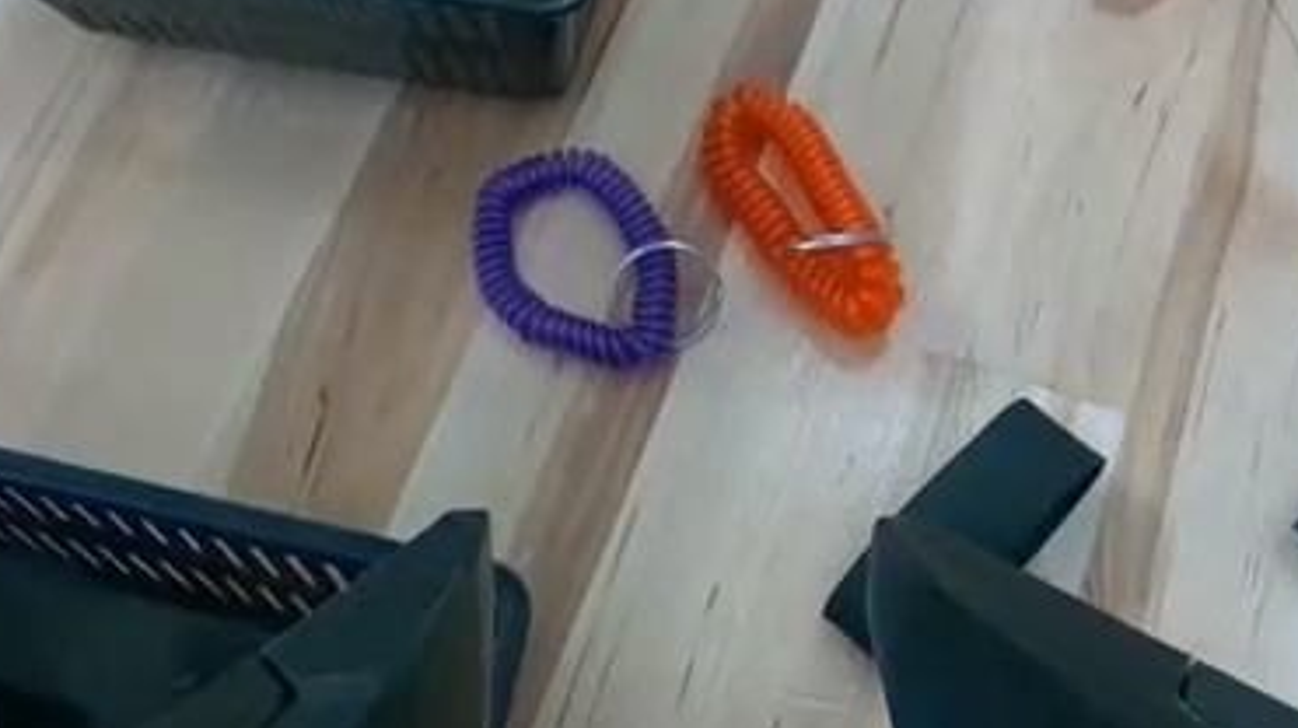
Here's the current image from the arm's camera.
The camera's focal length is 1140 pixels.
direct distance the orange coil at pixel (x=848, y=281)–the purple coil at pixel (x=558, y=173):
3 in
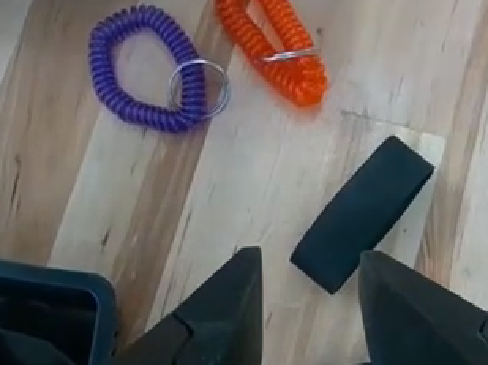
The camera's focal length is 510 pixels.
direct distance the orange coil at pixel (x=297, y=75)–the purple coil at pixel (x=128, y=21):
3 in
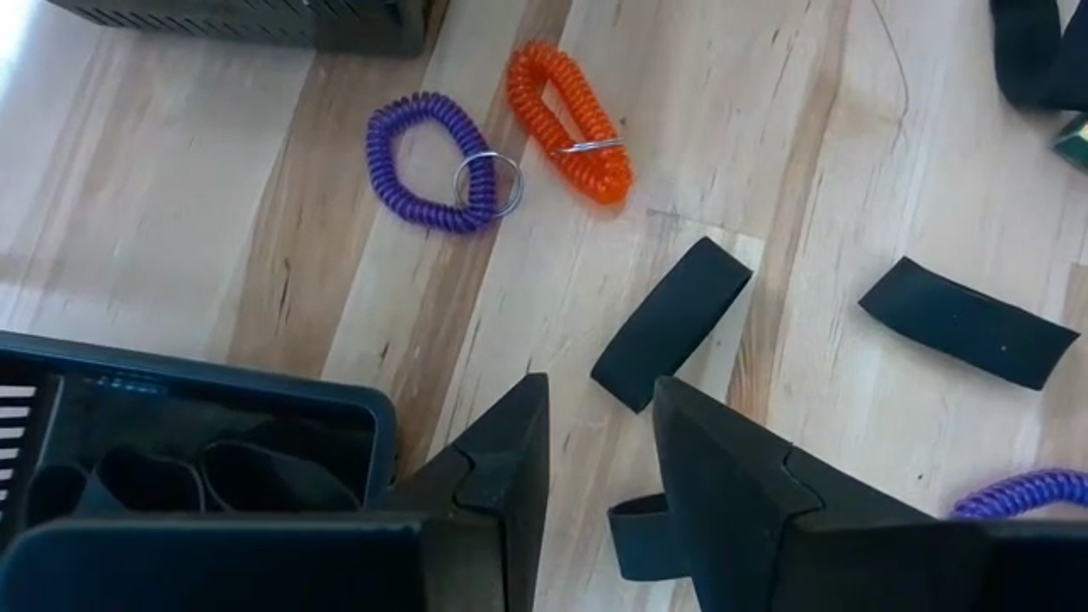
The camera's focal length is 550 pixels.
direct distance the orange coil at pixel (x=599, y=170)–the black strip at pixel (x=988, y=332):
5 in
